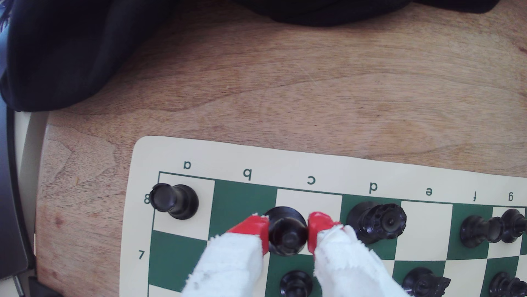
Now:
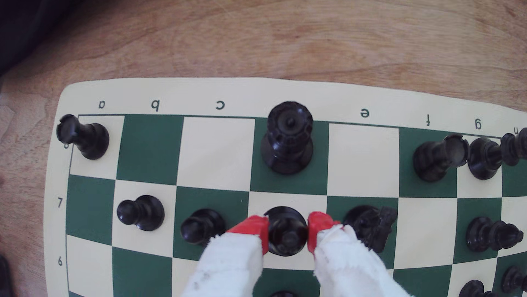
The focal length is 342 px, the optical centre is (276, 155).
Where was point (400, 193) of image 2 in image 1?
[447, 256]
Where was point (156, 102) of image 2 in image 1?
[248, 171]
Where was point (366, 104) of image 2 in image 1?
[430, 184]
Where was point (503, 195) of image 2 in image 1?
[520, 254]
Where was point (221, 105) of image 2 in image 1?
[312, 180]
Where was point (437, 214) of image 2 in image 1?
[472, 272]
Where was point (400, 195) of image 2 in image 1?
[447, 259]
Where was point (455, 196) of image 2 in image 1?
[486, 257]
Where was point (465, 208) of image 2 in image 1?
[492, 265]
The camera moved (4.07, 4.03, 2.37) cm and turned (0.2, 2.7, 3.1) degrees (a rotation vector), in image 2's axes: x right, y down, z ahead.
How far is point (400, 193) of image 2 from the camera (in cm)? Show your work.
Same point in image 1: (447, 256)
Lens distortion: too large to triangulate
Estimated depth ≈ 16.3 cm
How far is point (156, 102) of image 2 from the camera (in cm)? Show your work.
Same point in image 1: (248, 171)
Lens distortion: too large to triangulate
Estimated depth ≈ 17.5 cm
